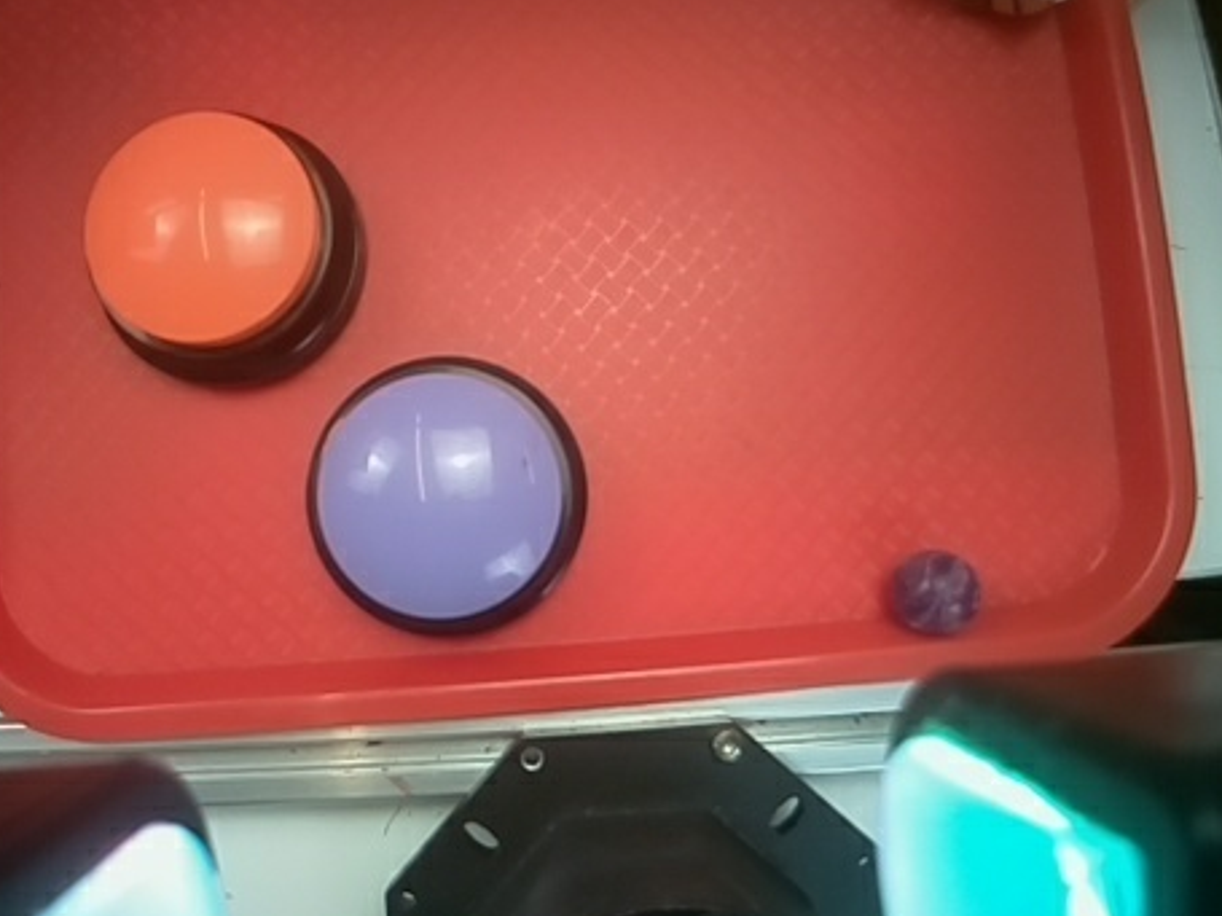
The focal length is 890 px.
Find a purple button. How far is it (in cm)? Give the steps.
Pixel: (441, 495)
Edge pixels: (310, 496), (584, 496)
Apparent size = 584 - 310 = 274 px
Real size ~ 8.1 cm
Depth = focal length * real size / apparent size = 890 * 8.1 / 274 = 26.3 cm
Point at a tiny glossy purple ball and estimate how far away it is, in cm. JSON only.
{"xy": [933, 592], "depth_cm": 26.7}
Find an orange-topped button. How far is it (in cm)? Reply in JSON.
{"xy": [205, 235], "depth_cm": 25.7}
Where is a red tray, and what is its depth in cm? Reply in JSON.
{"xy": [820, 240], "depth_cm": 29.7}
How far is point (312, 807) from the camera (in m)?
0.283
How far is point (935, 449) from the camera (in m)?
0.295
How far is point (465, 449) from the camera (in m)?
0.258
